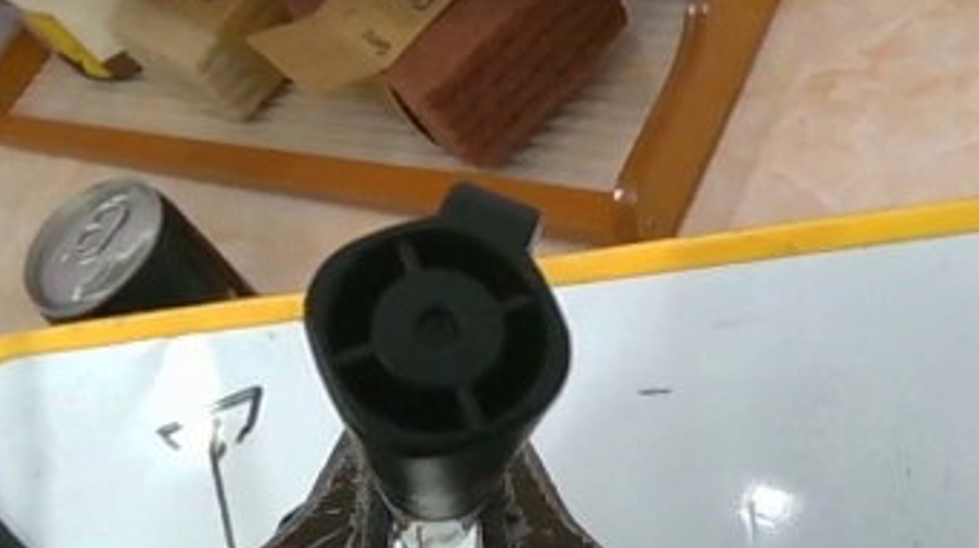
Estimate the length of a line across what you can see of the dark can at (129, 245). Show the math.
True size ≈ 6.0 cm
Endpoints: (27, 260), (203, 235)
Size in the image = √((203 - 27)² + (260 - 235)²) = 178 px
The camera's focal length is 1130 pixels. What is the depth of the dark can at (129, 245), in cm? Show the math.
Depth = focal length · true size / size in the image = 1130 · 6.0 / 178 = 38.1 cm
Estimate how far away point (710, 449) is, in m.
0.208
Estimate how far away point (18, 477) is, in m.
0.270
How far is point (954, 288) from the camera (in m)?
0.189
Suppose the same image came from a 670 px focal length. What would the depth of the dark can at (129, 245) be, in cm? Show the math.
Depth = focal length · true size / size in the image = 670 · 6.0 / 178 = 22.6 cm
